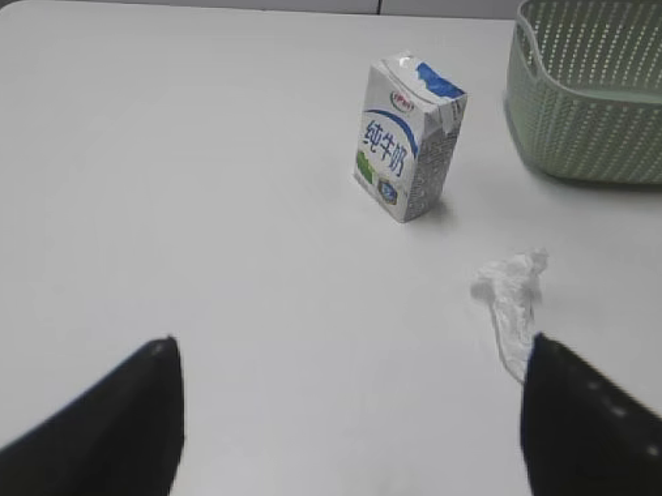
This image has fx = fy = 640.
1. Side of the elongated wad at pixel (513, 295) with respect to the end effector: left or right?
Easy: right.
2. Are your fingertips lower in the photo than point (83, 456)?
No.
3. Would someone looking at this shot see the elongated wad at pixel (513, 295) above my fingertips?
Yes.
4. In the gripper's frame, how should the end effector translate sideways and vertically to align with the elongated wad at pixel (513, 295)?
Go 11.5 cm to the right and 13.2 cm down.
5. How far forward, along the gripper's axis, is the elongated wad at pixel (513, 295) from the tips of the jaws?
29.4 cm ahead.
